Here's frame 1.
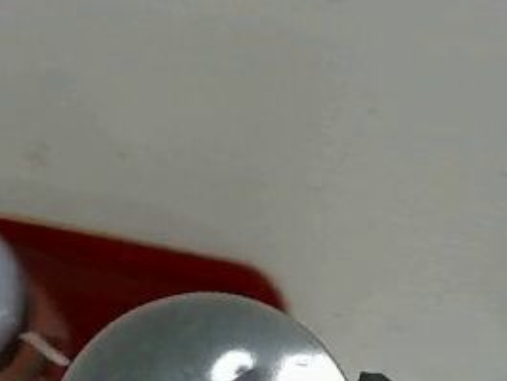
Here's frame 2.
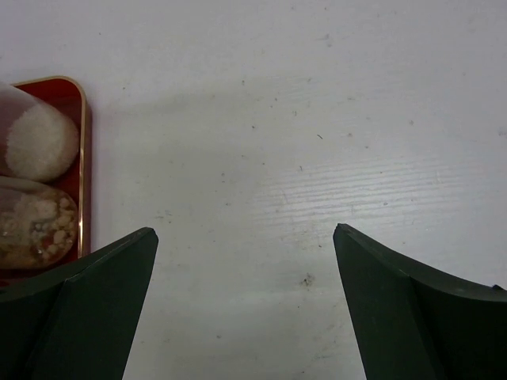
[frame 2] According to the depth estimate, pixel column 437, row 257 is 20.4cm from the camera.
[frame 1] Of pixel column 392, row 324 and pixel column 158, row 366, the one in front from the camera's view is pixel column 158, row 366.
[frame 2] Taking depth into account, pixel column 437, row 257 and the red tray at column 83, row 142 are 26.6cm apart.
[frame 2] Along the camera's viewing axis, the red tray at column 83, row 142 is 23.5cm out.
